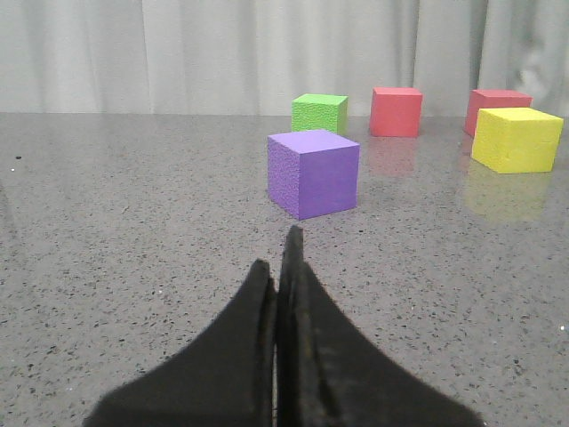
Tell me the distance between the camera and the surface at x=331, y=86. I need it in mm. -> It's 735 mm away.
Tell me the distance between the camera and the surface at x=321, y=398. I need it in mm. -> It's 62 mm away.
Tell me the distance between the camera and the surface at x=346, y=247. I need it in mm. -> It's 326 mm away.
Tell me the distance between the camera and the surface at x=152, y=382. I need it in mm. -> It's 59 mm away.
